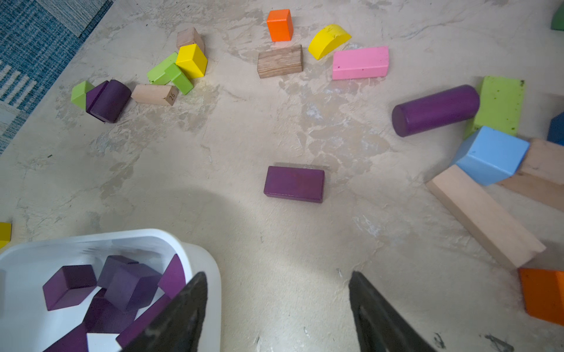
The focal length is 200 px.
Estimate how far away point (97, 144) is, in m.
0.319
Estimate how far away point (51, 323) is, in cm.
22.7
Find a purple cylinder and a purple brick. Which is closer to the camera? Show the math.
Purple cylinder: at (445, 108), depth ≈ 17.5 cm
Purple brick: at (294, 184), depth ≈ 19.9 cm
Compare the depths: 17.5 < 19.9
Closer to the camera: purple cylinder
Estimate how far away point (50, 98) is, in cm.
40.5
